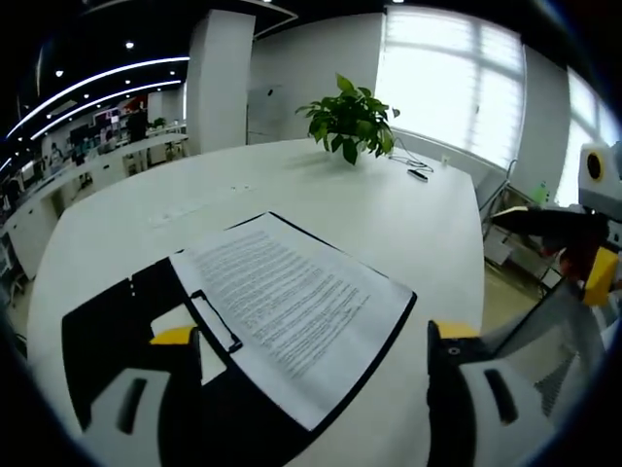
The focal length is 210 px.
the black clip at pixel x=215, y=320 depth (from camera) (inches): 8
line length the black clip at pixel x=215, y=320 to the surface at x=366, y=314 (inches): 7
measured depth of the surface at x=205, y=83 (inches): 69
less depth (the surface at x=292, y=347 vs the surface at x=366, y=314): surface at x=292, y=347
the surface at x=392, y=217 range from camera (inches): 18
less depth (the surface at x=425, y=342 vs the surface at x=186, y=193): surface at x=425, y=342
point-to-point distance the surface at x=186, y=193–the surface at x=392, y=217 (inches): 21
